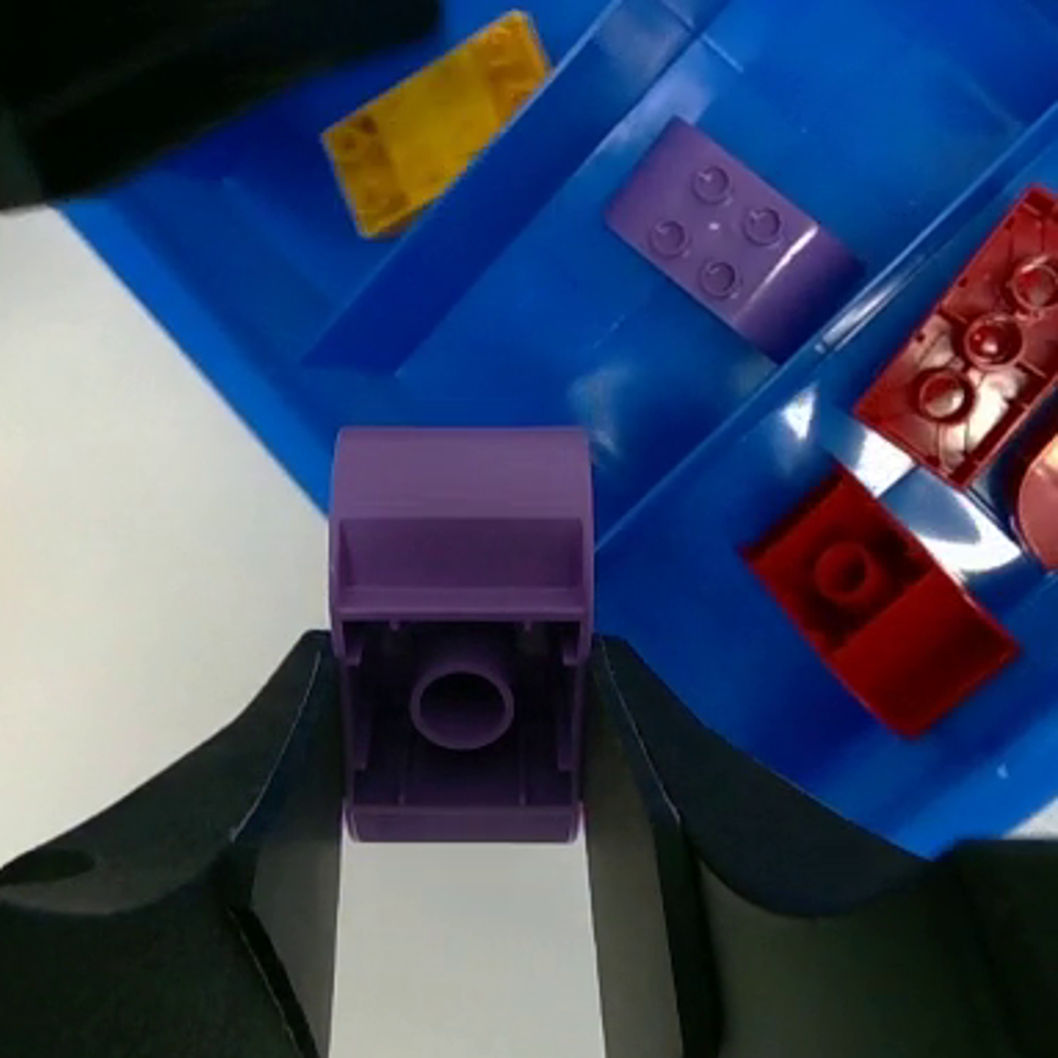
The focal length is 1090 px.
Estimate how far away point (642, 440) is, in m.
0.29
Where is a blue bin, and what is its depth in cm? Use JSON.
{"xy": [918, 17], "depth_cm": 26.1}
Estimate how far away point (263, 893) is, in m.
0.08
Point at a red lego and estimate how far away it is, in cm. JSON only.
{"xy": [1048, 280], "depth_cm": 23.8}
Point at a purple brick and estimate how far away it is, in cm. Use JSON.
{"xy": [752, 258], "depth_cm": 26.0}
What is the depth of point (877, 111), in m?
0.27
